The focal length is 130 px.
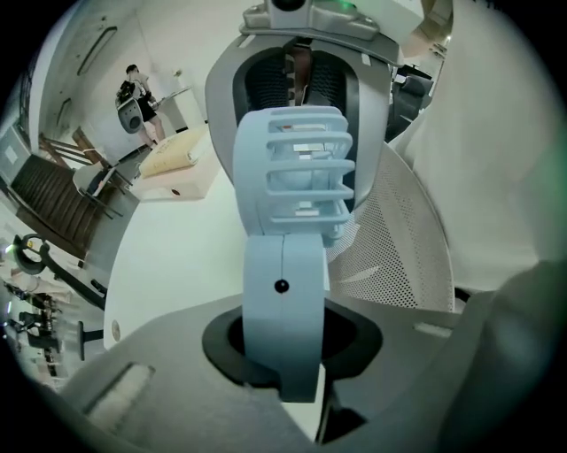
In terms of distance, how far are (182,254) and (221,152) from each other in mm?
278

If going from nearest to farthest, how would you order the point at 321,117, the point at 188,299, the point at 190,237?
1. the point at 321,117
2. the point at 188,299
3. the point at 190,237

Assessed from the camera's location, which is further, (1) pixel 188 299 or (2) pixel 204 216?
(2) pixel 204 216

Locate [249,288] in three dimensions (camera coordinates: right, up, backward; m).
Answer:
(-0.019, -0.036, -0.066)

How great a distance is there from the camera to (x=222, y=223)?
0.875 feet

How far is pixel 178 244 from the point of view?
252mm

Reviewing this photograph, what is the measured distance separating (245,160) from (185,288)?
0.277 meters

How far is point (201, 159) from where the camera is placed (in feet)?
0.970

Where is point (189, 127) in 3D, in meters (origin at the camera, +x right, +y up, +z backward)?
(-1.520, 1.491, -1.558)

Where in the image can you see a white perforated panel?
[400,238]

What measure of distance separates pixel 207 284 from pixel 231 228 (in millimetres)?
117

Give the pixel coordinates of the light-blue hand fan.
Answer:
[297, 176]

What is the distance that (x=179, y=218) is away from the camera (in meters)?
0.284

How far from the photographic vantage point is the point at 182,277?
0.713 ft

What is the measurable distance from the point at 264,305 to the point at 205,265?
22.1 centimetres

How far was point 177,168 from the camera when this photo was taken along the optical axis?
0.940 ft

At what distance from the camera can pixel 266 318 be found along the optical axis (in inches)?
2.43

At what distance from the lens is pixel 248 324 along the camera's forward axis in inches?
2.39

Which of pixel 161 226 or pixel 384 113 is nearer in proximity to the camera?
pixel 384 113
